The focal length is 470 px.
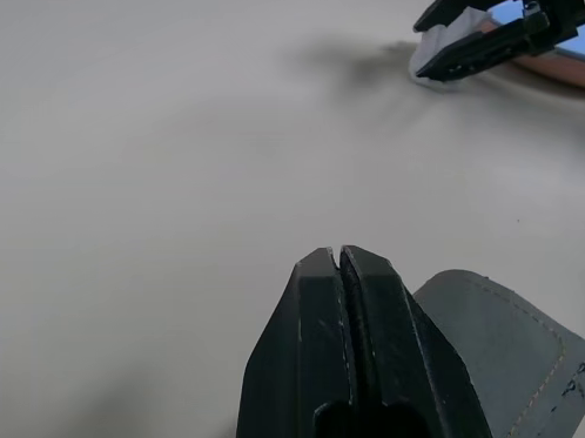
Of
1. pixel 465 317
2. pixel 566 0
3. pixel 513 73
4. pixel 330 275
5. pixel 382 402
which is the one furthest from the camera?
pixel 513 73

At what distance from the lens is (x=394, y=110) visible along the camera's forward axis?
0.29 metres

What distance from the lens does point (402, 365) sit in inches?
2.43

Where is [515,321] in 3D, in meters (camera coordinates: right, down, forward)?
(0.063, 0.029, 0.130)

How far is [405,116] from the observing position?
284 mm

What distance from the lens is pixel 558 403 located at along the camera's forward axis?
0.12 meters

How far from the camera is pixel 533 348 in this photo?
0.12m

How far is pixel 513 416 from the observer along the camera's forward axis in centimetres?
10.9

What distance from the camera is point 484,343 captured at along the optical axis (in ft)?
0.41

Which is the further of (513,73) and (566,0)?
(513,73)

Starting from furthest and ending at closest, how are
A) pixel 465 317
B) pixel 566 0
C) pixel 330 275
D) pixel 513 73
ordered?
1. pixel 513 73
2. pixel 566 0
3. pixel 465 317
4. pixel 330 275

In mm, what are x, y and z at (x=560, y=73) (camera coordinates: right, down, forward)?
(199, -108, 340)

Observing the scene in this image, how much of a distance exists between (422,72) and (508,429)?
0.26 metres

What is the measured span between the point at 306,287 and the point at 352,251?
0.01 metres

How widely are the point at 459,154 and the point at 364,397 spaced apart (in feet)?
0.74

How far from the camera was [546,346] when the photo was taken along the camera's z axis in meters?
0.12

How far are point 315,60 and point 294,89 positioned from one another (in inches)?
1.78

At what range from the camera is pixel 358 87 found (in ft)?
0.99

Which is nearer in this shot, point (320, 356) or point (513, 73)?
point (320, 356)

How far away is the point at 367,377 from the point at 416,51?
1.034 ft

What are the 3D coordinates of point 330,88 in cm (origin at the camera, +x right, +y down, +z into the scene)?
(2.4, -8.3, 29.8)

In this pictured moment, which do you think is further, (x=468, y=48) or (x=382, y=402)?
(x=468, y=48)
